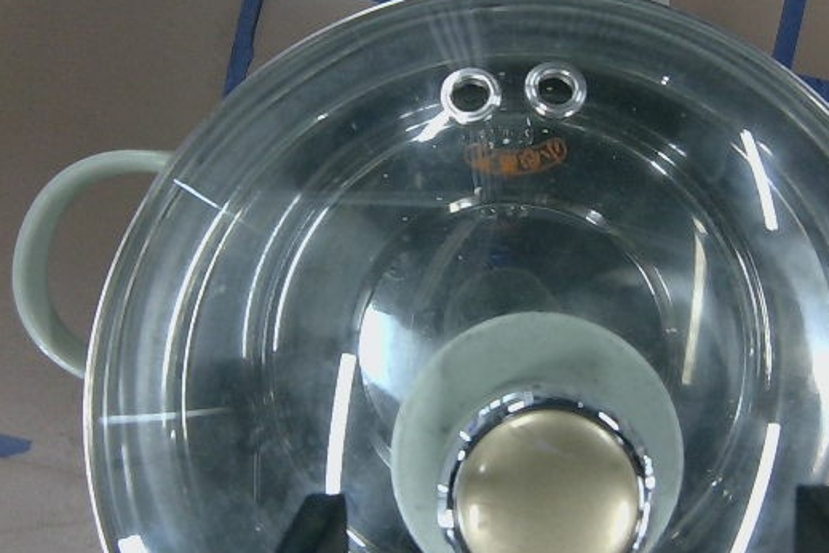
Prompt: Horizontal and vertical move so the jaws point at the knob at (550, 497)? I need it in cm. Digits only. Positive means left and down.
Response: 0.4, -1.0

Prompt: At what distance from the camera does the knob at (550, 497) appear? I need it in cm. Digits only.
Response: 14.4

